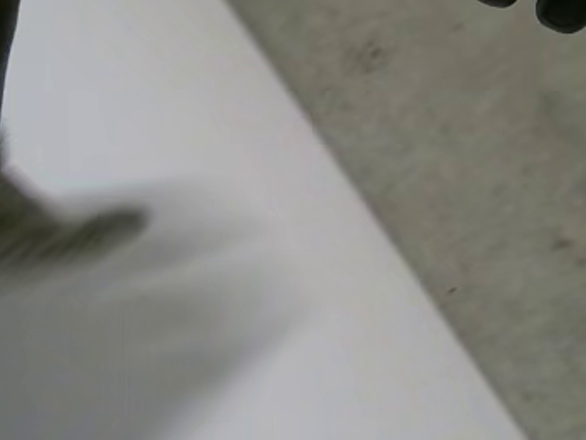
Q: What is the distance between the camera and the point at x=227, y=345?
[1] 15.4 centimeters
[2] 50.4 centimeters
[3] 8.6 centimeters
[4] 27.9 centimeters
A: [4] 27.9 centimeters
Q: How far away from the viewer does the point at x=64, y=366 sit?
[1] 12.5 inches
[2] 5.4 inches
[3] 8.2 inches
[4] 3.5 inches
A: [3] 8.2 inches
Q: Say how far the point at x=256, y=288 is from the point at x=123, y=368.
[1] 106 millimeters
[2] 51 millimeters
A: [1] 106 millimeters
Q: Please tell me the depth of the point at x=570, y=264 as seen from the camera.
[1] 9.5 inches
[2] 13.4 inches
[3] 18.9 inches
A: [3] 18.9 inches
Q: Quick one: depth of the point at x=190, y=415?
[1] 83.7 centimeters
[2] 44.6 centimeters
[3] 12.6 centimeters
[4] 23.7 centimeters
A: [4] 23.7 centimeters
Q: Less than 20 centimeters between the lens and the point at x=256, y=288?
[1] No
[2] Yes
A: [1] No
